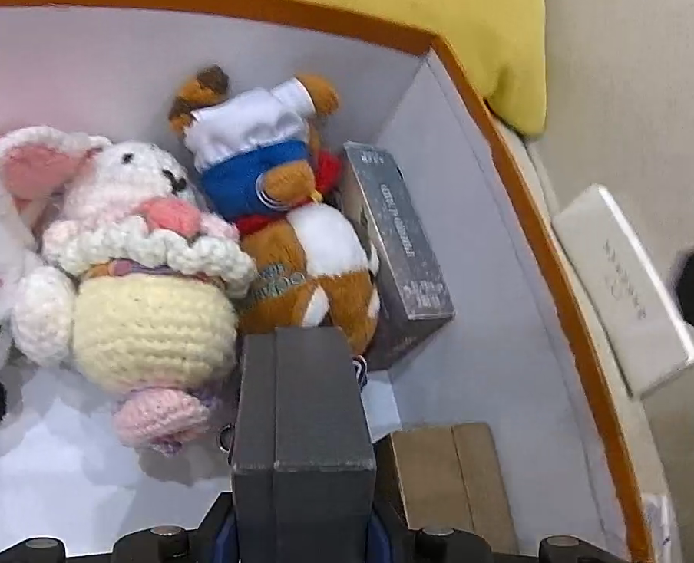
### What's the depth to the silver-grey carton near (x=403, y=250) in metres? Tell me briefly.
It's 0.229 m away.

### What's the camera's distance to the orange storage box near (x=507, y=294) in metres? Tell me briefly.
Its depth is about 0.200 m.

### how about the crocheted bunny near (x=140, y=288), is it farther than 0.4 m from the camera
no

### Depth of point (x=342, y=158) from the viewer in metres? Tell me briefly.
0.250 m or so.

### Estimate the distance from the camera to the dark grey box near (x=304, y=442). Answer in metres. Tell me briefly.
It's about 0.115 m away.

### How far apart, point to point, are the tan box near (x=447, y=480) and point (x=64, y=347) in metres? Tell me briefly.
They're about 0.136 m apart.

